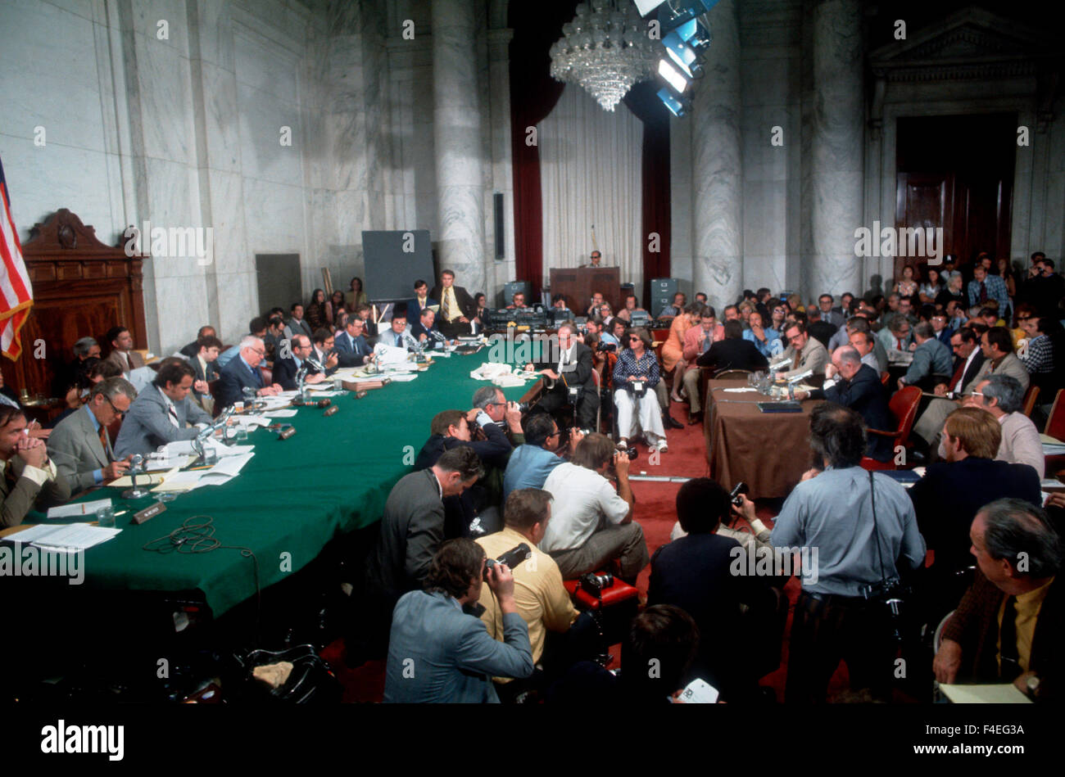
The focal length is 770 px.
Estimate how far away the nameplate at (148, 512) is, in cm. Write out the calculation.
Opposite edges: (130, 522), (164, 504)
Actual size ≈ 17.7 cm
Apparent size = √((164 - 130)² + (522 - 504)²) = 38 px
Depth = focal length · actual size / apparent size = 770 · 17.7 / 38 = 358.7 cm
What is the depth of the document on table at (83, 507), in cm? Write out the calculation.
Opposite edges: (46, 513), (112, 504)
Actual size ≈ 31.0 cm
Apparent size = √((112 - 46)² + (513 - 504)²) = 67 px
Depth = focal length · actual size / apparent size = 770 · 31.0 / 67 = 356.3 cm
